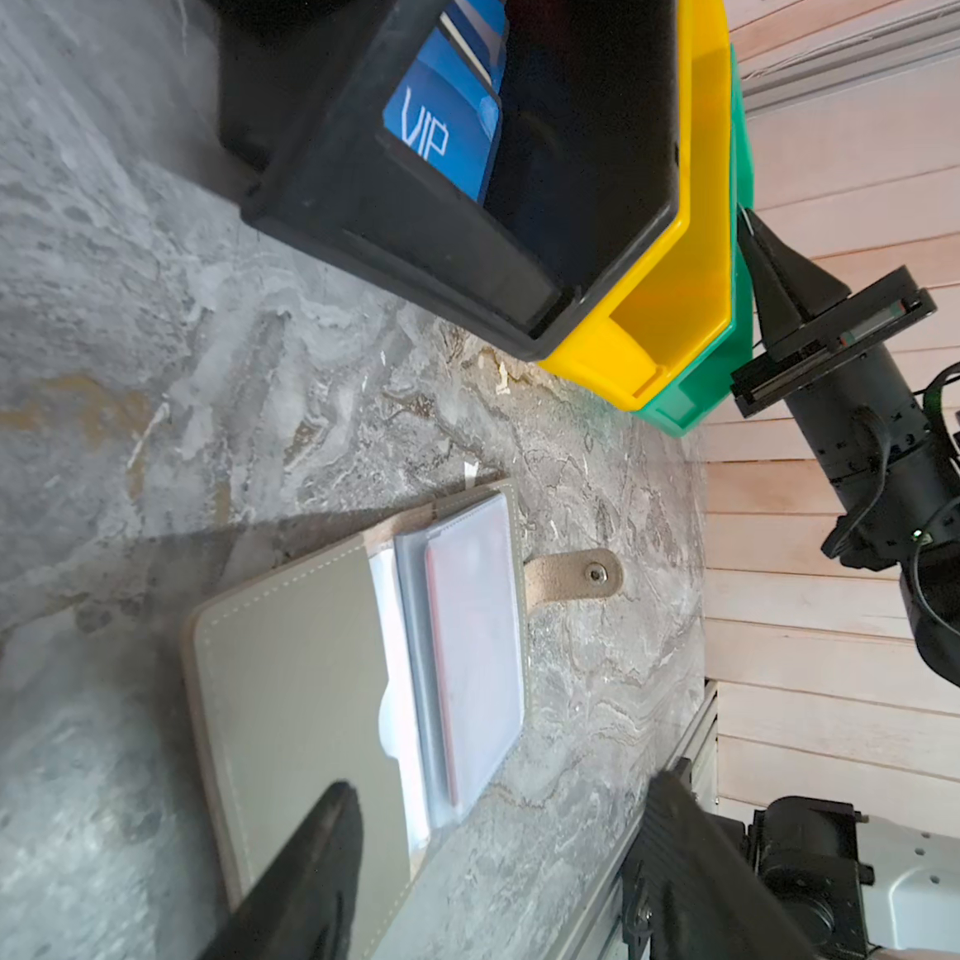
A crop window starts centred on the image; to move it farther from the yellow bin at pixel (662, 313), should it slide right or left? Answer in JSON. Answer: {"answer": "left"}
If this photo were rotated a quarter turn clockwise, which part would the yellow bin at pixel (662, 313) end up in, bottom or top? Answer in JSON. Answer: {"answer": "bottom"}
